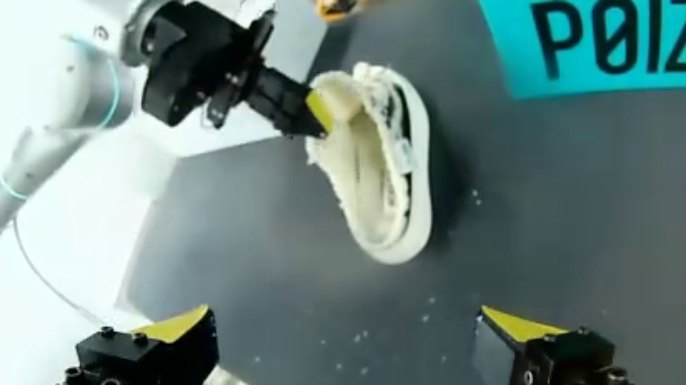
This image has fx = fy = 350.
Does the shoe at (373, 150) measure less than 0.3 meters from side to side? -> yes
